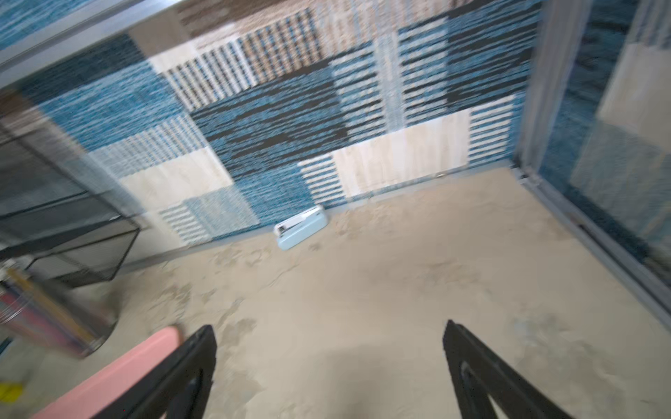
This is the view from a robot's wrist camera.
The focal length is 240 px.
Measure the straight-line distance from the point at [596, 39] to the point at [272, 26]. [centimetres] Approx. 42 cm.
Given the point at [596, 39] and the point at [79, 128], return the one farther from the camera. The point at [79, 128].
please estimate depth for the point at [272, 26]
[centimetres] Approx. 33 cm.
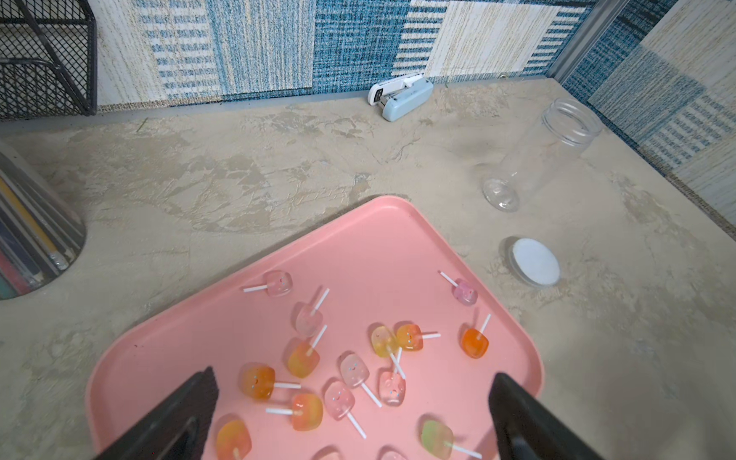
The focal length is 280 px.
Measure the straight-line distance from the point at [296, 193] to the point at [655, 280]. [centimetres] Approx. 44 cm.
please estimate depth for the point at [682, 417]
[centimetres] Approx. 28 cm.
